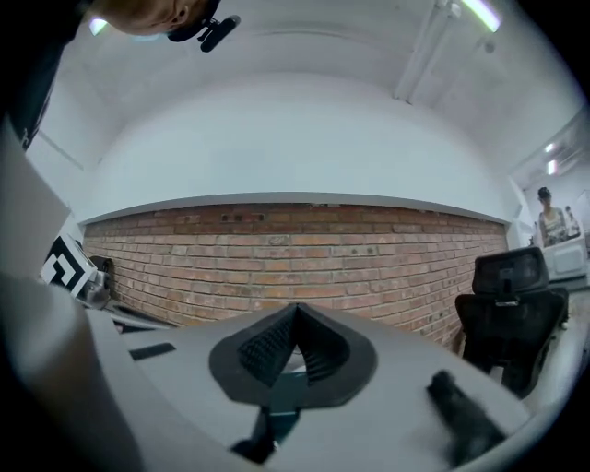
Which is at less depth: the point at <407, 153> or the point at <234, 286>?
The point at <234, 286>.

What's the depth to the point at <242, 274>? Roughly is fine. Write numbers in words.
Sixty centimetres.

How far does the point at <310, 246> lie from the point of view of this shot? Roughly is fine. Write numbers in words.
Sixty-four centimetres.

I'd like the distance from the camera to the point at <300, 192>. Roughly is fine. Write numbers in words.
Fifty-six centimetres.

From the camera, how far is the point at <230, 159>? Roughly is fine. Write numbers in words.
Sixty-one centimetres.

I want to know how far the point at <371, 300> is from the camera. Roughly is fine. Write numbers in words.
Fifty-eight centimetres.

